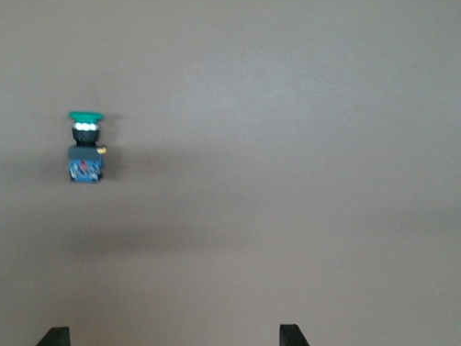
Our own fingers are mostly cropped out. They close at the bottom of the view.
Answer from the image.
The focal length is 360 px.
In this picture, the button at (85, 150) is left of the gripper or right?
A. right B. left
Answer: B
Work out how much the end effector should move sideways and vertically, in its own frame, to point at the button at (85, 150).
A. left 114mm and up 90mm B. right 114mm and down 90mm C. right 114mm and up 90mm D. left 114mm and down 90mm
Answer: A
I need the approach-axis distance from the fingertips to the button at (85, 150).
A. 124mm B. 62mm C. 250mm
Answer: C
